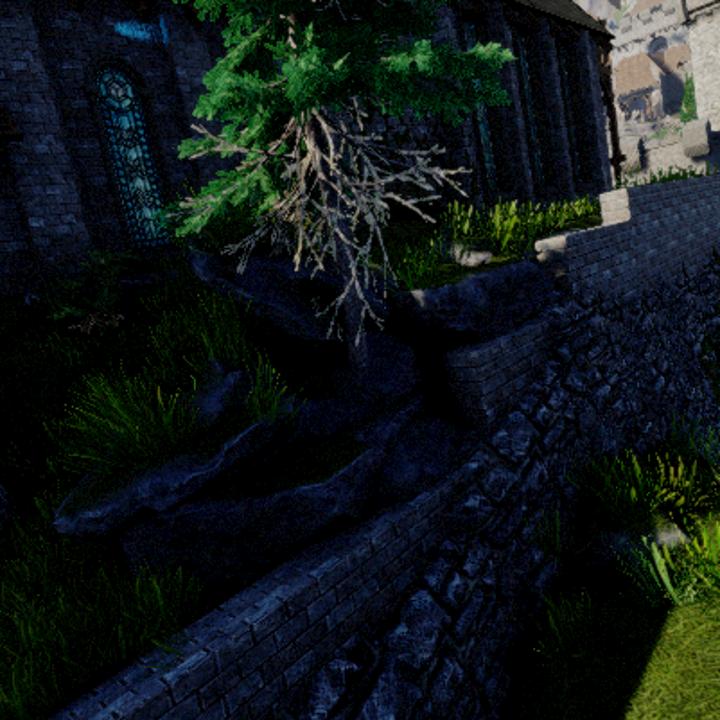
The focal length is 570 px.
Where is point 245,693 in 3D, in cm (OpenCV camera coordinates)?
(-93, 267, 461)

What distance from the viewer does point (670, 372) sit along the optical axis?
11.8 m

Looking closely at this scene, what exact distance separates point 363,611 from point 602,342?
6217 millimetres

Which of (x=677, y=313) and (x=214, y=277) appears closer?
(x=214, y=277)

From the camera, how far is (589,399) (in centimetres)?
877

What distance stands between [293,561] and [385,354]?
290cm

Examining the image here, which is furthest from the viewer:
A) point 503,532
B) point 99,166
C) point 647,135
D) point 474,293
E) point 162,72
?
point 647,135

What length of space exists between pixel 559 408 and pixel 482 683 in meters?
3.68

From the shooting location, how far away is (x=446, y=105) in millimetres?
6180

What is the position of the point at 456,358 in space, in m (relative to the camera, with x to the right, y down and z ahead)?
(1.23, -0.03, 7.45)

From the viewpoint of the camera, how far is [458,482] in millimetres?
6872

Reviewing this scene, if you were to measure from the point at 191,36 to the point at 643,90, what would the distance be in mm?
85455

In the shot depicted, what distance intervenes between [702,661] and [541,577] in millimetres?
2028

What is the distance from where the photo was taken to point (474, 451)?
23.8 feet

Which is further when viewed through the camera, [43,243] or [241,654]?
[43,243]

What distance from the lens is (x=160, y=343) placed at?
8.28 m

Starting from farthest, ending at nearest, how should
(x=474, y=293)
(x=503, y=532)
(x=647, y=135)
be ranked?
1. (x=647, y=135)
2. (x=474, y=293)
3. (x=503, y=532)

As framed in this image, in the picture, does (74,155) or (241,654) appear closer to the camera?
(241,654)

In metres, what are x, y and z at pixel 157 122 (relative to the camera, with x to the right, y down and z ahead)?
(-4.39, -5.13, 12.10)

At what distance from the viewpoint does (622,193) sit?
11266 millimetres

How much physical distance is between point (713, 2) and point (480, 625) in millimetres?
51384

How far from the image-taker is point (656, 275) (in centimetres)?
1231

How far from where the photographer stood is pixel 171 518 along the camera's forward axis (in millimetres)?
5431
